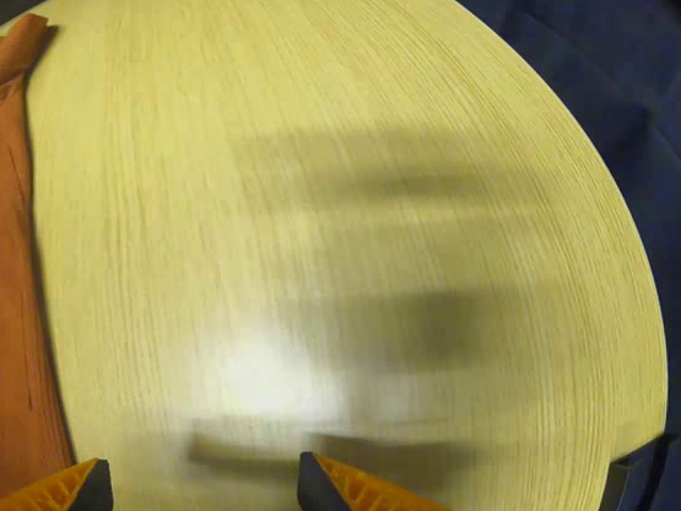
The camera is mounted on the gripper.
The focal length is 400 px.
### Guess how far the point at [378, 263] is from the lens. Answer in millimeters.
199 mm

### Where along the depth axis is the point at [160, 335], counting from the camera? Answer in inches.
7 in

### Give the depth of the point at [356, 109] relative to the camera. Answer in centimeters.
23 cm

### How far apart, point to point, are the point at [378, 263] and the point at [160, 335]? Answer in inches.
5 in

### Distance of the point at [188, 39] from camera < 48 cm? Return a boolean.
True

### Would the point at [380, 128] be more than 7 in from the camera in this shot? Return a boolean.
True

